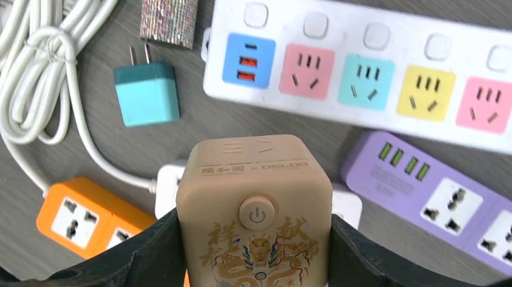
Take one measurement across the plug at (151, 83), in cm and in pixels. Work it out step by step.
True size ~ 4.4 cm
Endpoints: (116, 88), (175, 80)
Size in the image = sqrt((175 - 116)**2 + (88 - 80)**2) = 60 px
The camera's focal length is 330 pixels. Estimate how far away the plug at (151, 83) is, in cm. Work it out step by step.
Distance = focal length * true size / size in the image = 330 * 4.4 / 60 = 24.2 cm
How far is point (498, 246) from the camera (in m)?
0.238
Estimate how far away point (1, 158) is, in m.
0.294
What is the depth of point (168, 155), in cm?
28.0
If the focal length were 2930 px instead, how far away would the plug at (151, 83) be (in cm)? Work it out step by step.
Distance = focal length * true size / size in the image = 2930 * 4.4 / 60 = 214.9 cm
